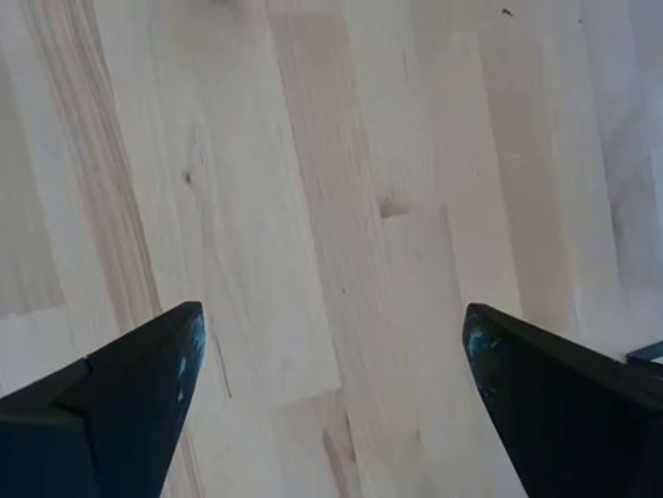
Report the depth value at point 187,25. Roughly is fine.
24cm
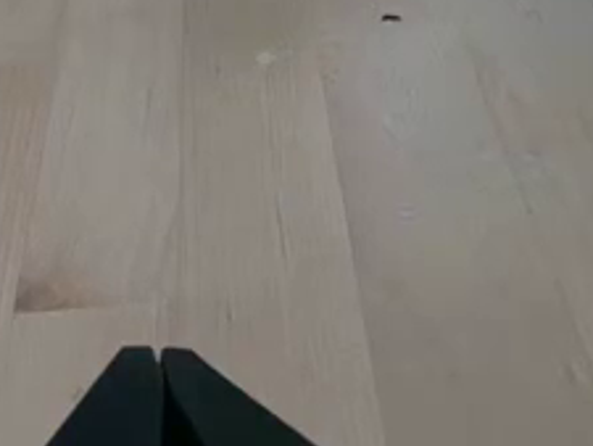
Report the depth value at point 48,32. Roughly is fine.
34cm
